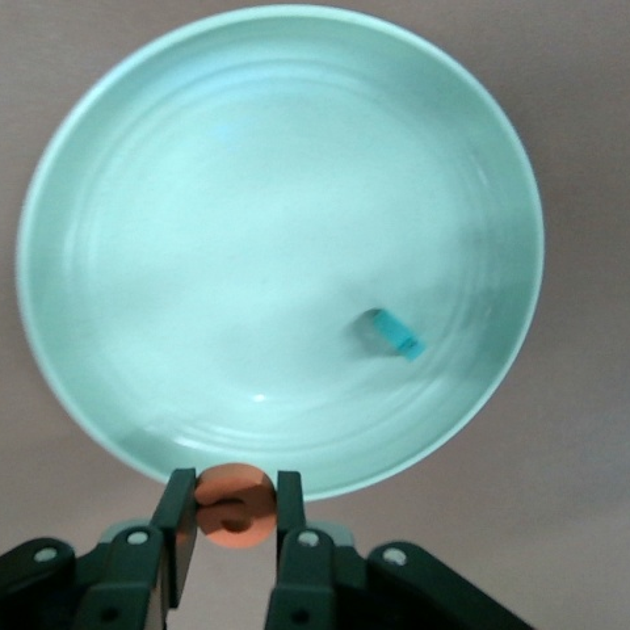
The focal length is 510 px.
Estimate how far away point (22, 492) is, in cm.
25.3
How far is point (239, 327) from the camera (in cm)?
22.1
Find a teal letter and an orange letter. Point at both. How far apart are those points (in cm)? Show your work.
Teal letter: at (394, 335), depth ≈ 21.5 cm
Orange letter: at (232, 505), depth ≈ 14.4 cm
Gap across the image ≈ 7.8 cm
Depth gap = 21.5 − 14.4 = 7.1 cm
Total distance = √(gap across the image² + depth gap²) = √(7.8² + 7.1²) = 10.5 cm
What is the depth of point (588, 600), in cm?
32.6
